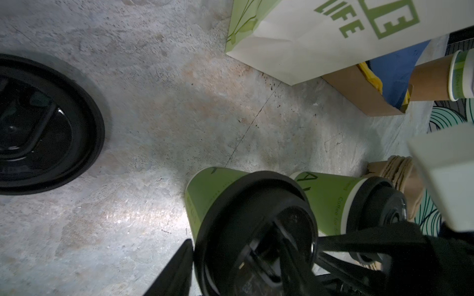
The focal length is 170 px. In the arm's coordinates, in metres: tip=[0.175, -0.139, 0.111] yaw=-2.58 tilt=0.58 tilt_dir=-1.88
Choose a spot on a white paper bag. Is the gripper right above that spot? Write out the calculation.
White paper bag: at (298, 39)
Going straight down, the gripper lands at: (232, 248)
Offset right in the image: about 0.091 m
Offset up in the image: about 0.143 m
Image right, in the arm's axes = (cos(yaw), sin(yaw)) = (cos(-2.58), sin(-2.58)) = (-0.846, -0.533)
Image up, in the arm's axes = (-sin(yaw), cos(yaw)) = (0.533, -0.846)
Move = offset right * image right + offset up * image up = 0.091 * (-0.846, -0.533) + 0.143 * (0.533, -0.846) = (-0.001, -0.169) m
New position = tip + move = (0.175, -0.139) + (-0.001, -0.169) = (0.174, -0.308) m
Distance to move = sqrt((-0.001)^2 + (-0.169)^2) = 0.169 m
Lined up (within 0.02 m)? 0.169 >= 0.02, so no
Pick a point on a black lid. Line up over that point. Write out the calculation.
Black lid: at (51, 122)
Going straight down, the gripper lands at: (232, 248)
Offset right in the image: about -0.098 m
Offset up in the image: about 0.068 m
Image right, in the arm's axes = (cos(yaw), sin(yaw)) = (cos(-2.58), sin(-2.58)) = (-0.846, -0.533)
Image up, in the arm's axes = (-sin(yaw), cos(yaw)) = (0.533, -0.846)
Move = offset right * image right + offset up * image up = -0.098 * (-0.846, -0.533) + 0.068 * (0.533, -0.846) = (0.119, -0.005) m
New position = tip + move = (0.175, -0.139) + (0.119, -0.005) = (0.294, -0.144) m
Distance to move = sqrt(0.119^2 + (-0.005)^2) = 0.119 m
Lined up before moving (within 0.02 m)? 0.119 >= 0.02, so no
